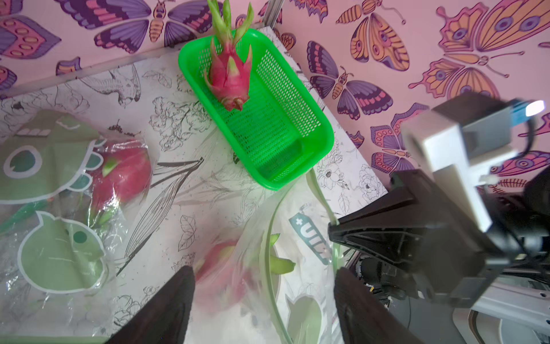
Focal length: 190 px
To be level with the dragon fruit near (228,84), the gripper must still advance 412mm.
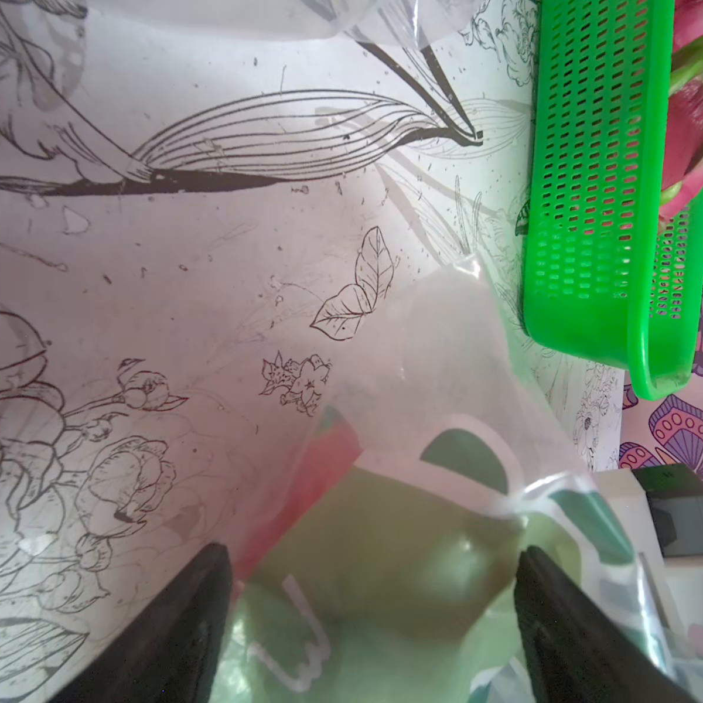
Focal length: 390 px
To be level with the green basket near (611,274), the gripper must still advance 196mm.
